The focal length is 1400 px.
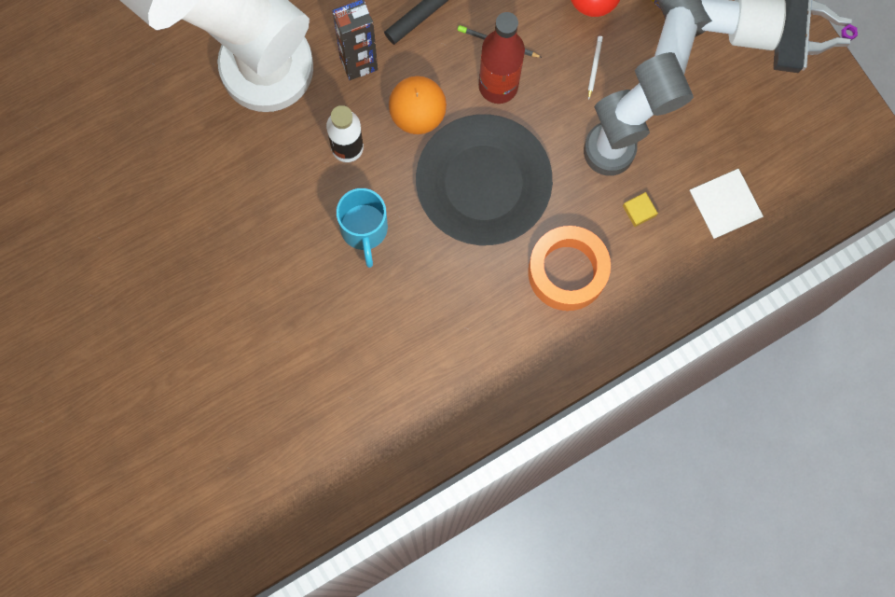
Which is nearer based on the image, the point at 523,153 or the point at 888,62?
the point at 523,153

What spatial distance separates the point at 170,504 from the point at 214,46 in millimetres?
681

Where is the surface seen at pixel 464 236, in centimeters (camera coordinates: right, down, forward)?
(2.5, -8.9, 201.9)

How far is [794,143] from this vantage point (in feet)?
6.805

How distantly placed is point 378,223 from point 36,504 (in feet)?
2.042

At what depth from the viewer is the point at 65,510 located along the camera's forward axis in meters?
1.948

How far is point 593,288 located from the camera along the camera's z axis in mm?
1975

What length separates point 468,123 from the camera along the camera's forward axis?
205.5 cm

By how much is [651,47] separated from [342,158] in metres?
0.495

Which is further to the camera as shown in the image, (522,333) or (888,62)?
(888,62)

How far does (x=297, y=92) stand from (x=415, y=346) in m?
0.411

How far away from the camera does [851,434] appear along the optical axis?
2.784 metres

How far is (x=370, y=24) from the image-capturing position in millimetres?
1919

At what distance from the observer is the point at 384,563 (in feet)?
6.583

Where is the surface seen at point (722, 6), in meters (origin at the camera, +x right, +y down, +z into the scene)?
(0.376, -0.399, 1.907)

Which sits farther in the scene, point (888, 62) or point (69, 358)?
point (888, 62)

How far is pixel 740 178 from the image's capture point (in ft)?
6.754
